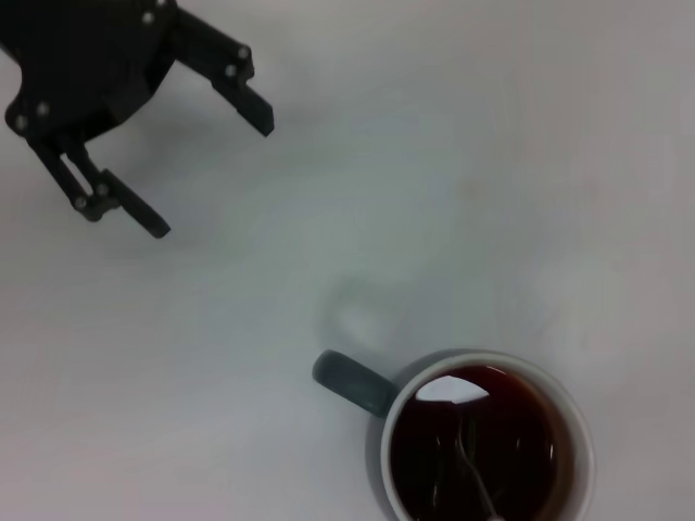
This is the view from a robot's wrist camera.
The spot at pixel 86,296 lies at roughly thirty-five centimetres from the camera.
Subtracting the depth of the cup at pixel 395,413 from that of the spot at pixel 672,492 gives seven centimetres.
From the lens, the spot at pixel 647,355 is about thirty-four centimetres away.
The spot at pixel 378,395 lies at roughly twenty-seven centimetres from the camera.
The camera sees the spot at pixel 633,148 at a depth of thirty-six centimetres.
The z-distance from the camera to the spot at pixel 188,455 is thirty-three centimetres.
From the lens, the spot at pixel 137,115 is about thirty-seven centimetres away.
The vector from the cup at pixel 395,413 to the spot at pixel 647,355 has a length of sixteen centimetres.
